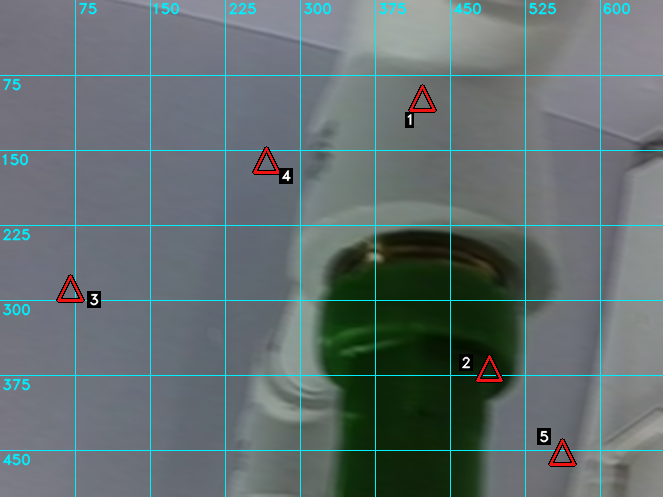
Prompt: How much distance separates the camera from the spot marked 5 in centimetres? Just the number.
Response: 85.1

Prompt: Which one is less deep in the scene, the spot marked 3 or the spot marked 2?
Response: spot marked 2

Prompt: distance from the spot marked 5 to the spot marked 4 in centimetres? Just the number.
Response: 50.1

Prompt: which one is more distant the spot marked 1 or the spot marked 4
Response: spot marked 4

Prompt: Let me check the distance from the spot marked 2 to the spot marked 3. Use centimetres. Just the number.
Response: 80.9

